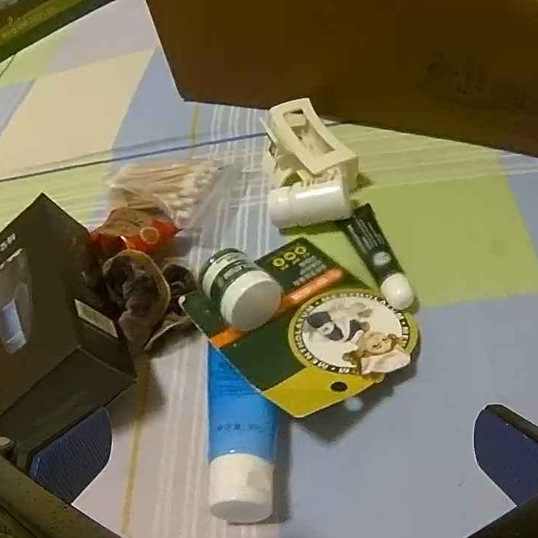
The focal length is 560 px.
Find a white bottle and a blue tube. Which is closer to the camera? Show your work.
White bottle: at (310, 204), depth ~ 32.9 cm
Blue tube: at (241, 438), depth ~ 23.7 cm
Compare the depths: 23.7 < 32.9
Closer to the camera: blue tube
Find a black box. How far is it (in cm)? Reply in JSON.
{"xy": [39, 319], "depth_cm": 25.5}
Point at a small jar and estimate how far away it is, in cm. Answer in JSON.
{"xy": [239, 286], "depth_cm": 27.2}
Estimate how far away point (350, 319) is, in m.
0.289
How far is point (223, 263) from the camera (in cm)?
28.3
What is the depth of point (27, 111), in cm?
51.0
